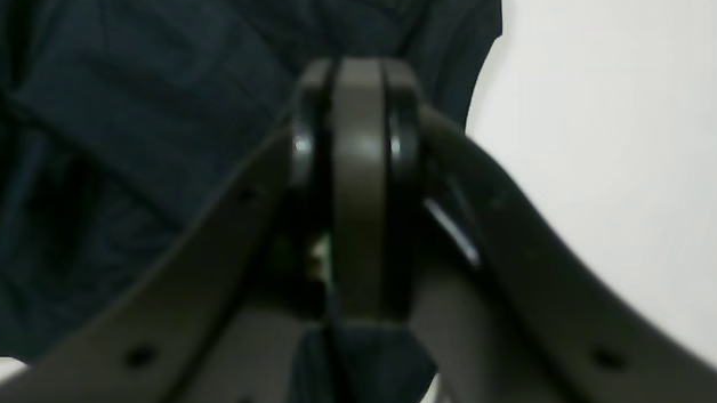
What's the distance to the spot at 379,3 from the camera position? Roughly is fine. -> 31 centimeters.
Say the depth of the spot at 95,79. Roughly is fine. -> 29 centimeters.
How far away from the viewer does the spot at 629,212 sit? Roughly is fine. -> 33 centimeters.
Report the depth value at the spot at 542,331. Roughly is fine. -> 6 centimeters.
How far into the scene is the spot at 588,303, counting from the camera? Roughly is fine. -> 7 centimeters.
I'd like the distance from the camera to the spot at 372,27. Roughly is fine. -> 31 centimeters.
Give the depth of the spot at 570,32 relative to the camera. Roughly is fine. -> 35 centimeters.
